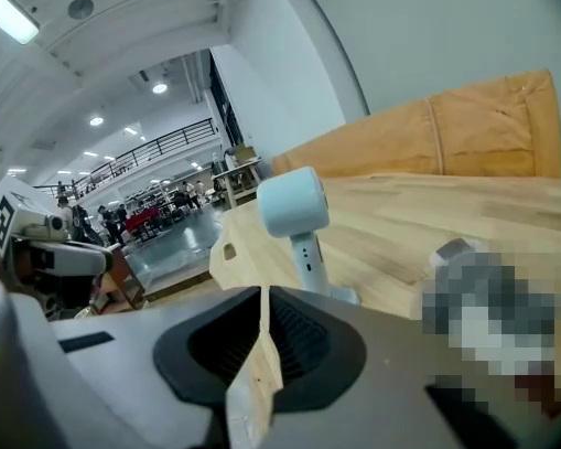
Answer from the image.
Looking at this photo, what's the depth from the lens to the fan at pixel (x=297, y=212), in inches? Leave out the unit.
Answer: 5.2
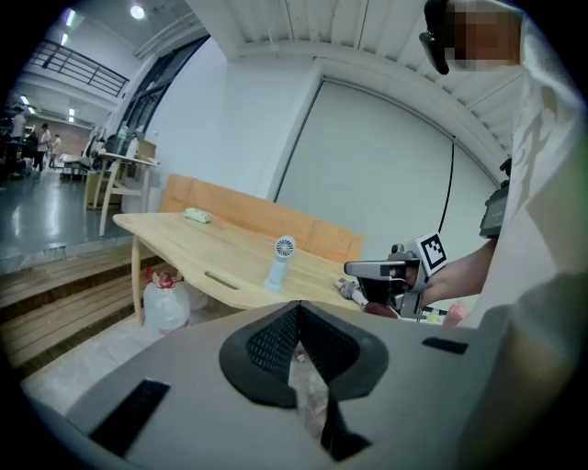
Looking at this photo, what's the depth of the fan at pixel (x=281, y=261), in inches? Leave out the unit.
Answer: 16.3
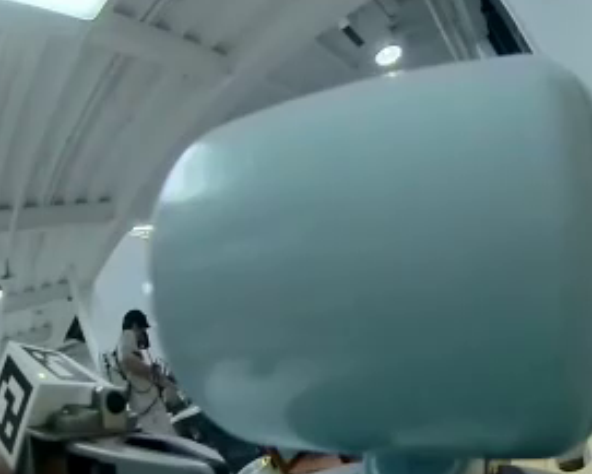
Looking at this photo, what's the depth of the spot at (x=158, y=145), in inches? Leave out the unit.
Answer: 113.6
